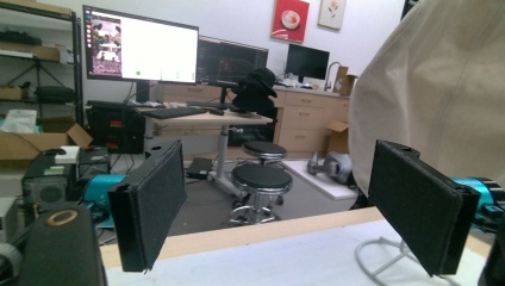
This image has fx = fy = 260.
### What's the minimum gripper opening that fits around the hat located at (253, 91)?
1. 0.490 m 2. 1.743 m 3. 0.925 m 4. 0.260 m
4

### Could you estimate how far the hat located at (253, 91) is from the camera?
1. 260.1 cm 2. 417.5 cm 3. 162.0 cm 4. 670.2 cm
3

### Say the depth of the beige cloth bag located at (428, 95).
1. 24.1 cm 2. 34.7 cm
1

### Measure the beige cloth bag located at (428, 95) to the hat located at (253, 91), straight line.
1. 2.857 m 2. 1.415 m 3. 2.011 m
2

